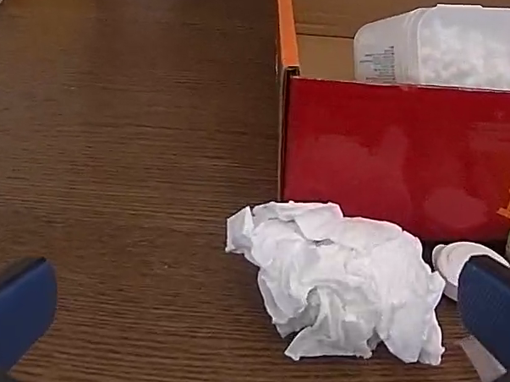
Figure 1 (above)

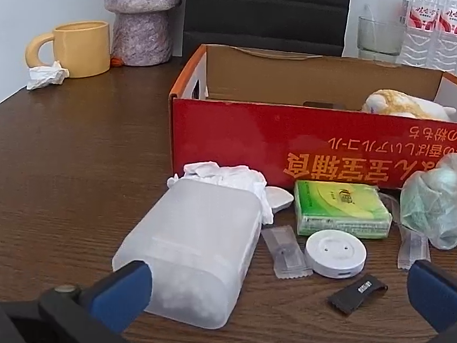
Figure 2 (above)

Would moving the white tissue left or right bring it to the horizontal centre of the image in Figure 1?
left
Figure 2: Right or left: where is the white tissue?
left
